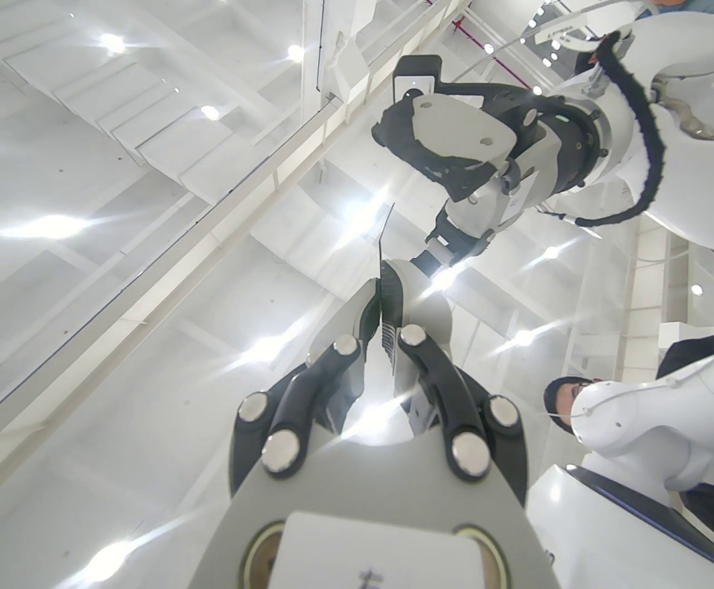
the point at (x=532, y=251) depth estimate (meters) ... 5.47
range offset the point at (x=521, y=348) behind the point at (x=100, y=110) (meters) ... 1.69
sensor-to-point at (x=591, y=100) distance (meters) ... 0.16
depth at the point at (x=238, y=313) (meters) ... 4.41
